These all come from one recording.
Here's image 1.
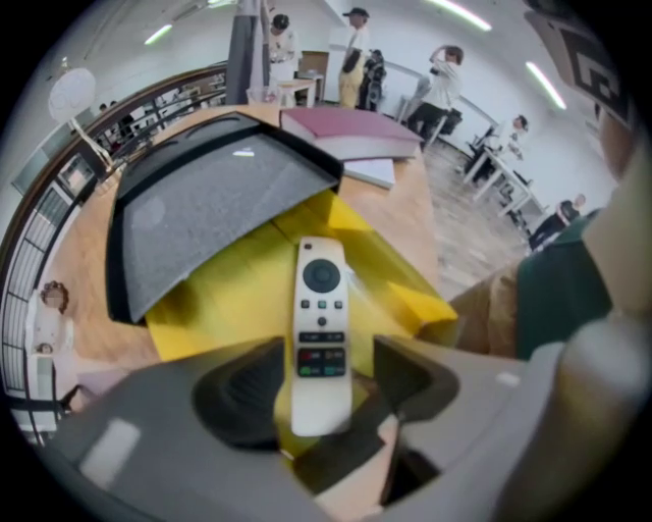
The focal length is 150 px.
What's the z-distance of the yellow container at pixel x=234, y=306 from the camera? about 133mm
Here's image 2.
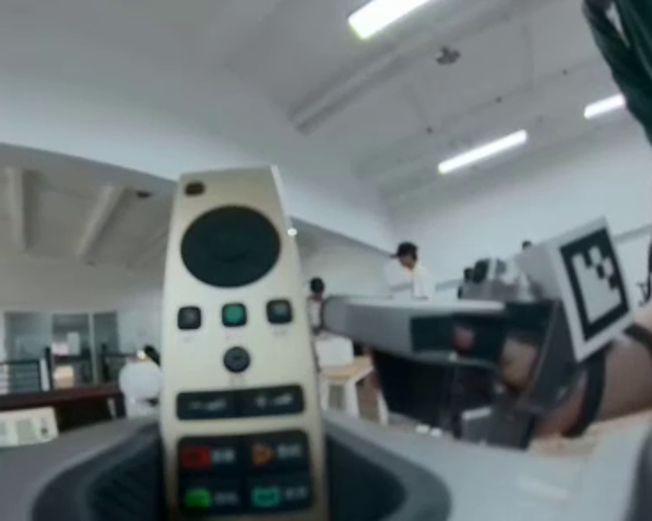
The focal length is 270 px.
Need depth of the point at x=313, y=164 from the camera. about 3058mm
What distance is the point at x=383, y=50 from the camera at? about 2438mm
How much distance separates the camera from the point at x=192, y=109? about 1704mm
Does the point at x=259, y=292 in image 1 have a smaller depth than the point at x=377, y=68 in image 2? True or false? true
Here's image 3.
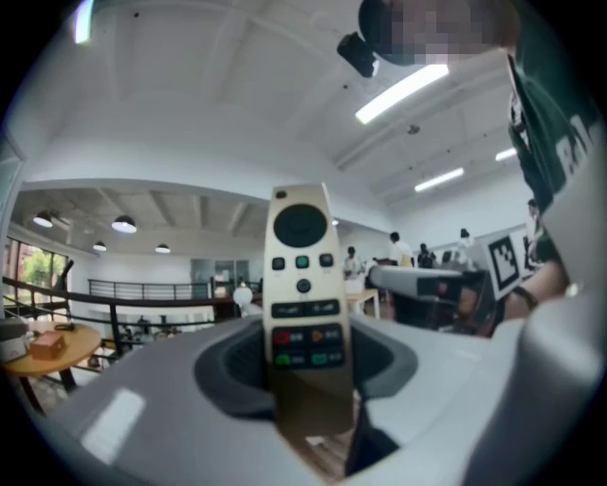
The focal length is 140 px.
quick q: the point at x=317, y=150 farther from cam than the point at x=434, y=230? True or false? false
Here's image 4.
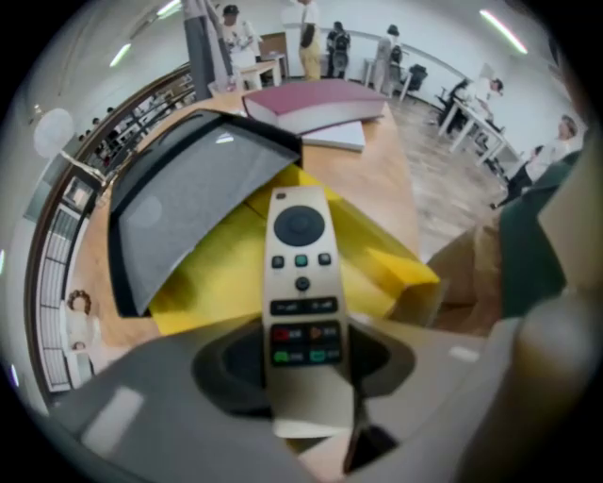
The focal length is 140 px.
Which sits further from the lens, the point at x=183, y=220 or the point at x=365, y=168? the point at x=365, y=168
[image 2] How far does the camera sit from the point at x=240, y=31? about 1889mm
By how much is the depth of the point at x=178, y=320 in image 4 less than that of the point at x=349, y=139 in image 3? 2267mm
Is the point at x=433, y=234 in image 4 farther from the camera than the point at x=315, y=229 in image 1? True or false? true
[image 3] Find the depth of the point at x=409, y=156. about 2555mm
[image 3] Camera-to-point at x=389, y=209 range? about 4361mm
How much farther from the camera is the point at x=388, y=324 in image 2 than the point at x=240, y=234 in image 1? 46mm
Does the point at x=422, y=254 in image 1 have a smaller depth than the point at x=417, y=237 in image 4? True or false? false
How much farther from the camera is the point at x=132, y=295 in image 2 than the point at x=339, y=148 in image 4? 5318mm
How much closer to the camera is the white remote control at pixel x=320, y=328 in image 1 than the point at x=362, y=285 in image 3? 2326mm
